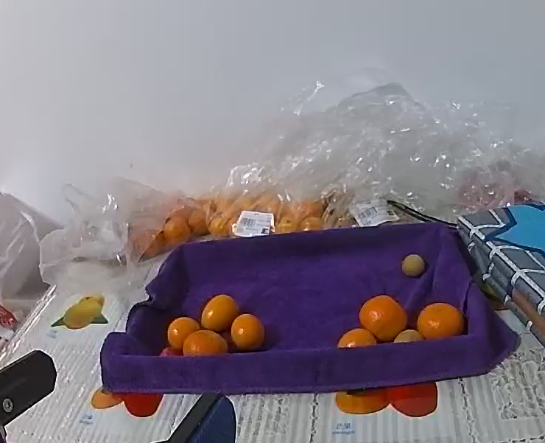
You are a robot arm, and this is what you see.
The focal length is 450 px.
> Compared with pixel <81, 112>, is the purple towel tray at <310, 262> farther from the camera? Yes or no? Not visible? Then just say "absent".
no
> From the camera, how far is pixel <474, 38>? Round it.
I'd say 22in.
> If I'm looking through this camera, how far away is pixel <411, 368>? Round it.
It's 13in away.
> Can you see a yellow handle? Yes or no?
no
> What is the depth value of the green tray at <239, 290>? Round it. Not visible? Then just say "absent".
absent
